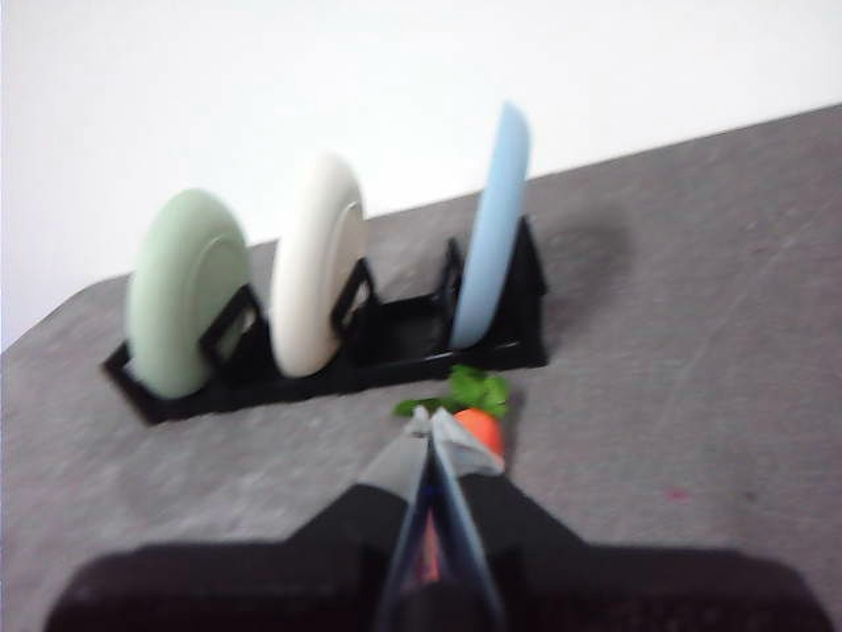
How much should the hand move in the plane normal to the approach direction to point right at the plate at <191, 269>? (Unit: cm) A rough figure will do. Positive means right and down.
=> [-20, 7]
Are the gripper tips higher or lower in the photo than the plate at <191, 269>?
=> lower
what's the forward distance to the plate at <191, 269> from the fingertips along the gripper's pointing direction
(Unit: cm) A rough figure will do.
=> 36
